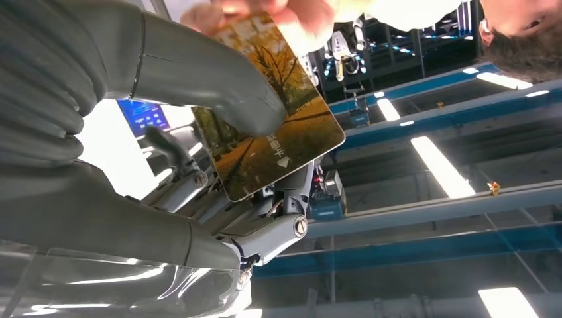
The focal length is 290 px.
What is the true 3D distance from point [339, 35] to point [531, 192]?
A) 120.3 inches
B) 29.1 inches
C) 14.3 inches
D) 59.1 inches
A) 120.3 inches
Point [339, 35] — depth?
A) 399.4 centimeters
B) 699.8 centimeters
A) 399.4 centimeters
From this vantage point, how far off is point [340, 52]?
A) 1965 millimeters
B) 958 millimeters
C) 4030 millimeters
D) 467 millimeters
C) 4030 millimeters
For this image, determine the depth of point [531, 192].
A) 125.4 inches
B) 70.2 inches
B) 70.2 inches
